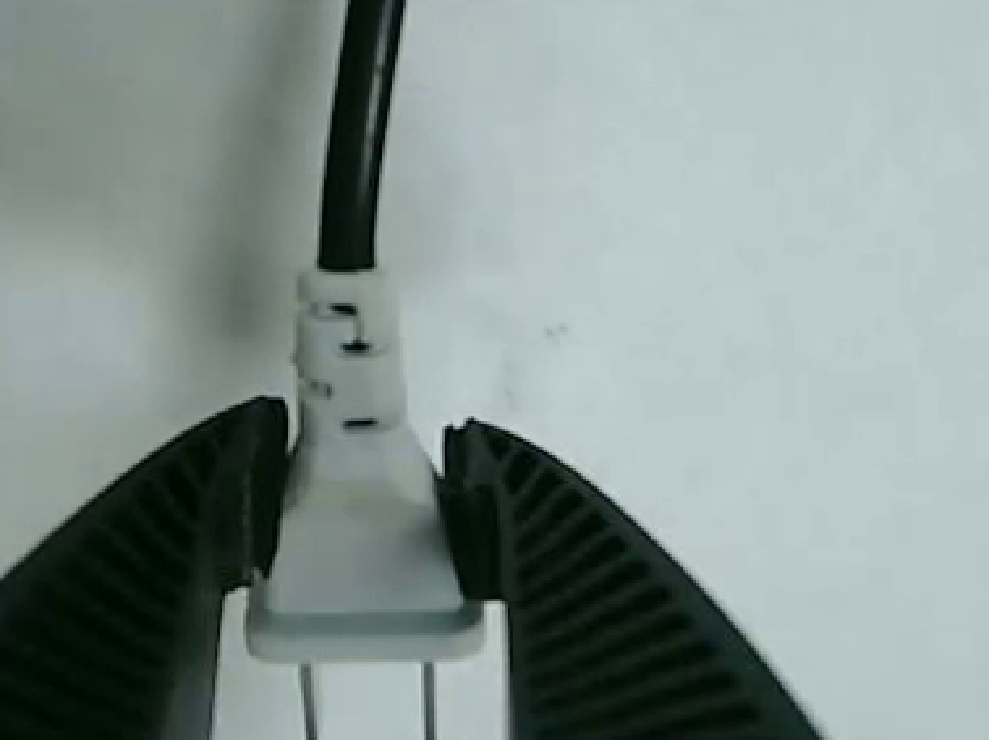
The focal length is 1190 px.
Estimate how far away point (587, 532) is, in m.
0.109
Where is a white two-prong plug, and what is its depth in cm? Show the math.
Pixel: (364, 584)
Edges: (363, 273), (363, 660)
Size in pixels = 660 - 273 = 387 px
True size ~ 3.9 cm
Distance = focal length * true size / size in pixels = 1190 * 3.9 / 387 = 12.0 cm
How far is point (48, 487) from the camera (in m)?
0.161
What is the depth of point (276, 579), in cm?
12.1
